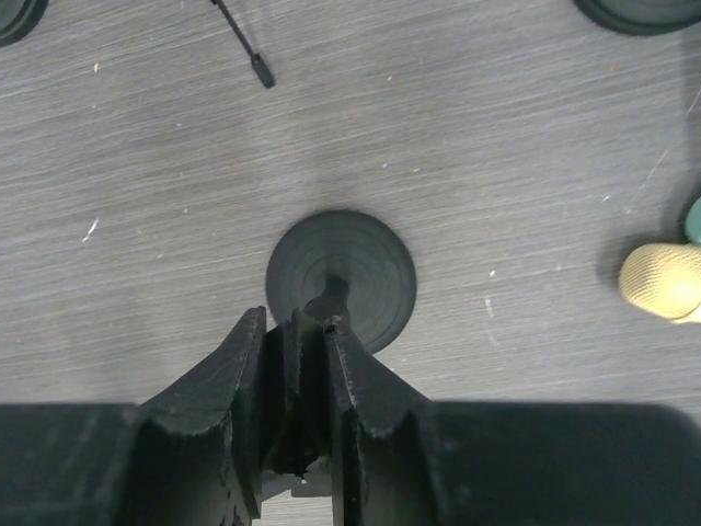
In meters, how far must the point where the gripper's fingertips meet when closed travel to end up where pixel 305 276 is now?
0.20

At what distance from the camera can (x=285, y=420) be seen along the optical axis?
111mm

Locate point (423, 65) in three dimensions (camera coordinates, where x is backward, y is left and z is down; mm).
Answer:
(-321, -48, -132)

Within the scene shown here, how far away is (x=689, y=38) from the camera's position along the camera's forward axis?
30.9 centimetres

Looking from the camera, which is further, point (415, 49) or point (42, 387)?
point (42, 387)

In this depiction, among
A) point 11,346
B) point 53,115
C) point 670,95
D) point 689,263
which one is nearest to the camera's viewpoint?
point 689,263

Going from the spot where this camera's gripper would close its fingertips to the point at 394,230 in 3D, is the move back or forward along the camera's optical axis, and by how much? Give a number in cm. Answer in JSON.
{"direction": "forward", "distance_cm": 19.7}

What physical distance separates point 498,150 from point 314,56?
140mm

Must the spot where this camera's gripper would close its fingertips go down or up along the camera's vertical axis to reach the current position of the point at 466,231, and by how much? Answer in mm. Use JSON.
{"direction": "up", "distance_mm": 42}

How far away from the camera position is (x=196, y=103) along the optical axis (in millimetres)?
336

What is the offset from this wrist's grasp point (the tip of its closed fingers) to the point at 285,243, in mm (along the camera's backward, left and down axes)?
(-200, 32, -34)

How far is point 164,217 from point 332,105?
152 millimetres

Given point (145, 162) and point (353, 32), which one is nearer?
point (353, 32)

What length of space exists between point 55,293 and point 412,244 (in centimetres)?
29.4

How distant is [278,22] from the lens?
32.1cm

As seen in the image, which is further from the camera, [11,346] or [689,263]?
[11,346]

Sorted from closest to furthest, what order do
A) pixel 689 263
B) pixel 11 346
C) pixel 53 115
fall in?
pixel 689 263, pixel 53 115, pixel 11 346

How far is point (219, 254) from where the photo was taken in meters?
0.36

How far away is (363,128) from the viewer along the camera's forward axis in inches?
13.08

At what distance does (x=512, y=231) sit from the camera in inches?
13.37

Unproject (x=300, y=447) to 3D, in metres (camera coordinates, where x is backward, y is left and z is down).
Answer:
(-0.112, 0.012, 0.044)

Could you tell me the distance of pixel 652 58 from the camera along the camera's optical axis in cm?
31.2

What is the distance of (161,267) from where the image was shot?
363 millimetres

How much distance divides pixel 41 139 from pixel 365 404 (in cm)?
38.3

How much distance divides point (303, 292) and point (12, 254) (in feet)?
0.82

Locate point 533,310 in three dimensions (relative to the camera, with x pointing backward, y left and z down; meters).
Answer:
(-0.349, -0.130, 0.034)

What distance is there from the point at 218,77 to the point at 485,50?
182 mm
